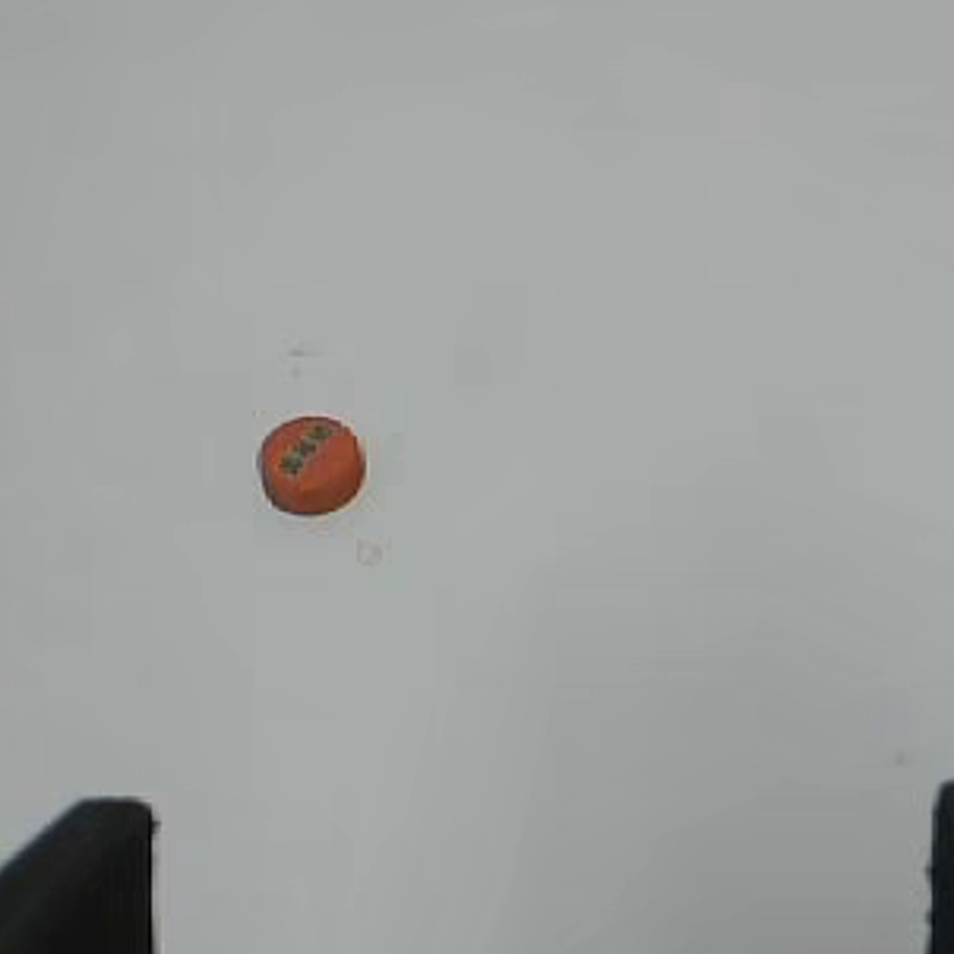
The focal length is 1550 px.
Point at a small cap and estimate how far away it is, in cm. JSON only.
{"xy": [314, 465], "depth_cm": 42.7}
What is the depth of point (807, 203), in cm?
50.3
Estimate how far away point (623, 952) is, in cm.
35.4
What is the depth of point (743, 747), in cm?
38.5
